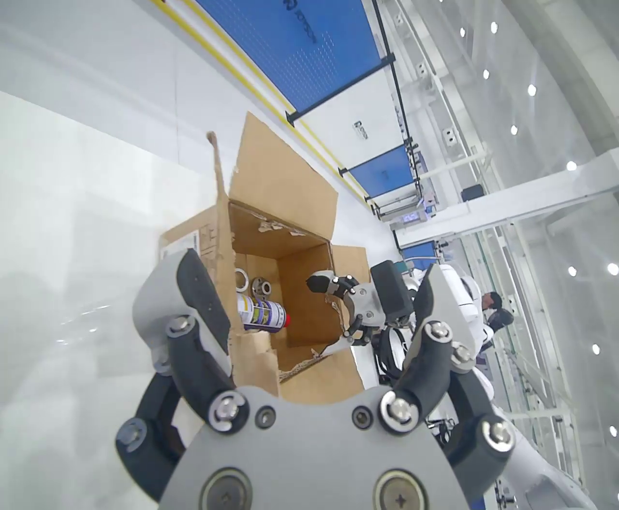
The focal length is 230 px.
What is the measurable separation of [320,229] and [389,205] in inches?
197.56

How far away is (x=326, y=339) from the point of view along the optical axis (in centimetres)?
51.3

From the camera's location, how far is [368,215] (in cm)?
461.2

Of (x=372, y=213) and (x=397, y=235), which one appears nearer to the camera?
(x=372, y=213)

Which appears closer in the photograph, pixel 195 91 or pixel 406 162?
pixel 195 91

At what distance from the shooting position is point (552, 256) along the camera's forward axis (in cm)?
627.9

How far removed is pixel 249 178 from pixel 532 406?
31.345 feet

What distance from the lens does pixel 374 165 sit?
11.465 feet

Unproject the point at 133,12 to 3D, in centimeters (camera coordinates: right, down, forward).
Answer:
(-98.2, -130.1, 109.5)

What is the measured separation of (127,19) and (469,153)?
8.058 meters

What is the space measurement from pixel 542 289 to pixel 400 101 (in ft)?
24.201

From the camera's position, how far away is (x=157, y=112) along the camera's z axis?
3.658 ft

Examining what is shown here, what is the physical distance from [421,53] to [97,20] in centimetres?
869.1

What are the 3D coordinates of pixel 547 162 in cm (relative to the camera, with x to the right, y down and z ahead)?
(604.6, -240.8, 558.5)

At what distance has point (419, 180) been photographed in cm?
417.5

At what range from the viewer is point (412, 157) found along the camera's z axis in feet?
11.252

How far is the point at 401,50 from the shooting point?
6.627m

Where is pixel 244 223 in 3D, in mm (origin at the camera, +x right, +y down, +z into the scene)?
(-112, -49, 363)

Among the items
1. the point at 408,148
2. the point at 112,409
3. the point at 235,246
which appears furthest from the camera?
the point at 408,148

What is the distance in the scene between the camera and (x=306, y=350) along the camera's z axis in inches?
19.16

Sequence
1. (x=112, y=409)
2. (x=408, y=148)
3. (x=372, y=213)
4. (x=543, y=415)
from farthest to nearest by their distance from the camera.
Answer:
(x=543, y=415), (x=372, y=213), (x=408, y=148), (x=112, y=409)

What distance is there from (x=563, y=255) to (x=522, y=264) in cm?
105.4
